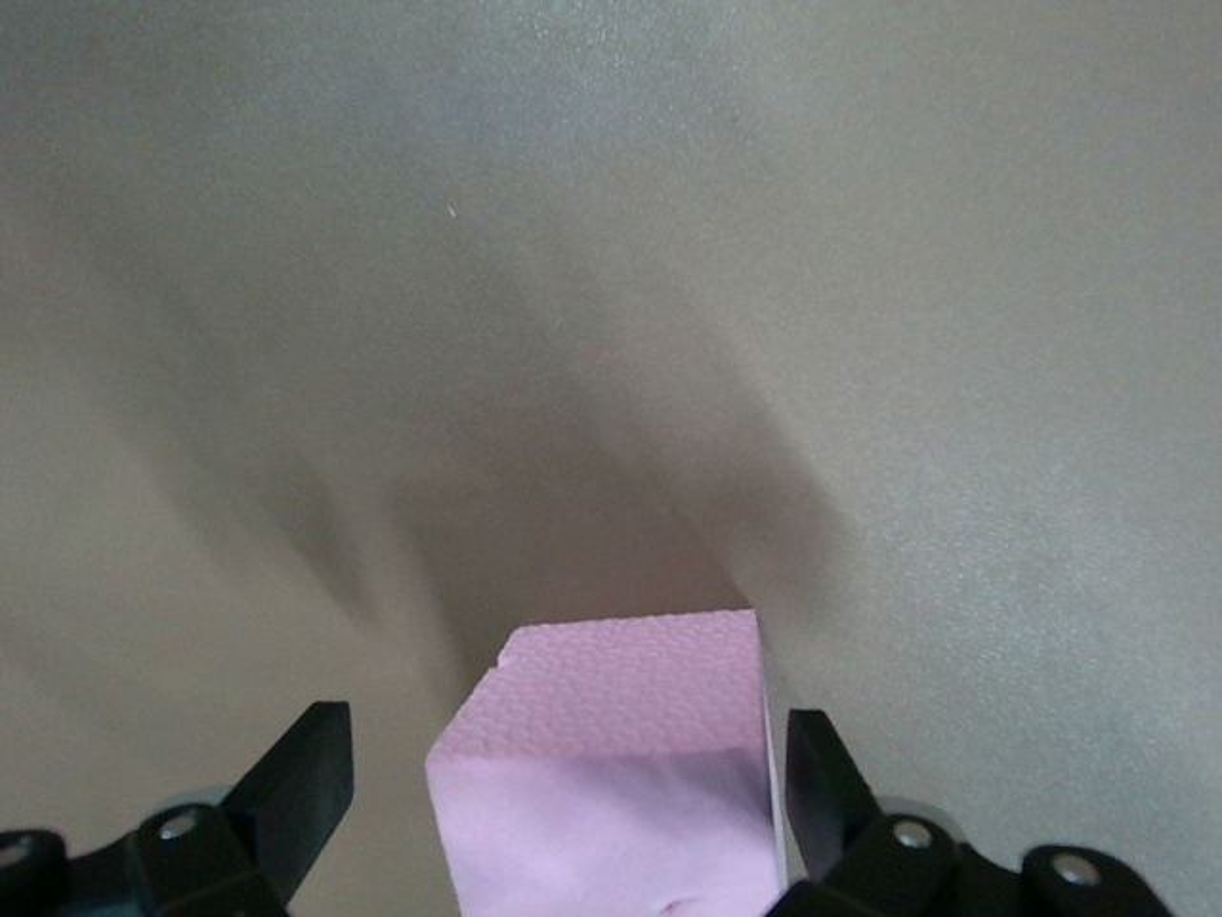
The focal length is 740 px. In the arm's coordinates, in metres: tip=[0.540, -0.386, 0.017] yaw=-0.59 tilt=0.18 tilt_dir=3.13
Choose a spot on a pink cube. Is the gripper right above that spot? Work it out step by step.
Pink cube: at (610, 765)
Where the gripper would land: (570, 746)
Gap right in the image ≈ 0.015 m
Gap up in the image ≈ 0.019 m, ignoring height (the point only appears below the landing spot because of the viewpoint)
Image right, in the arm's axes = (cos(yaw), sin(yaw)) = (cos(-0.59), sin(-0.59)) = (0.831, -0.556)
Image up, in the arm's axes = (-sin(yaw), cos(yaw)) = (0.556, 0.831)
Move = gap right · image right + gap up · image up = 0.015 · (0.831, -0.556) + 0.019 · (0.556, 0.831) = (0.023, 0.007) m
Goal = tip + move = (0.540, -0.386) + (0.023, 0.007) = (0.563, -0.379) m
Distance to move = √(0.023² + 0.007²) = 0.024 m
Lined up (within 0.02 m)? 0.024 ≥ 0.02, so no
